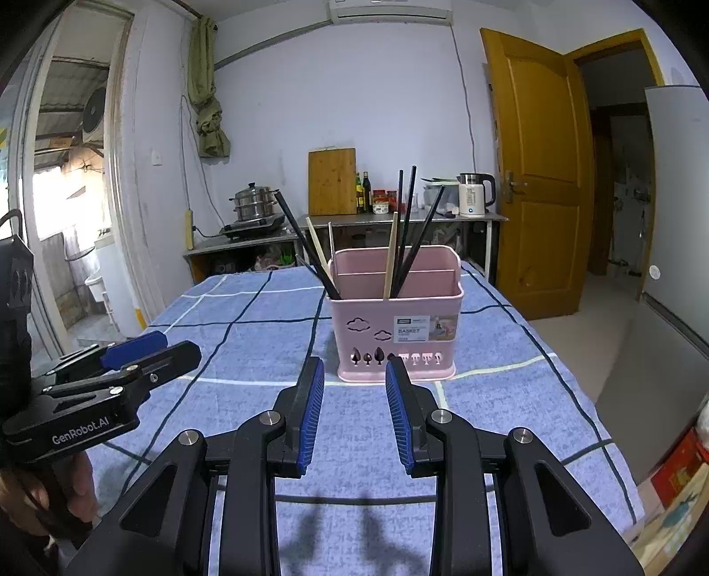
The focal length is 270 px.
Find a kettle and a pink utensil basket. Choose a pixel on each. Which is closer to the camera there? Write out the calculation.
Kettle: pixel (471, 191), depth ≈ 122.6 cm
Pink utensil basket: pixel (414, 327), depth ≈ 28.5 cm
Comparison: 28.5 < 122.6
Answer: pink utensil basket
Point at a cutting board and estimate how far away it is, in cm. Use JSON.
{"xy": [331, 169], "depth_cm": 159.2}
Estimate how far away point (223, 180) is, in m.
1.66
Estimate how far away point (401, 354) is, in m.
0.30
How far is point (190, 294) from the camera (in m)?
0.64
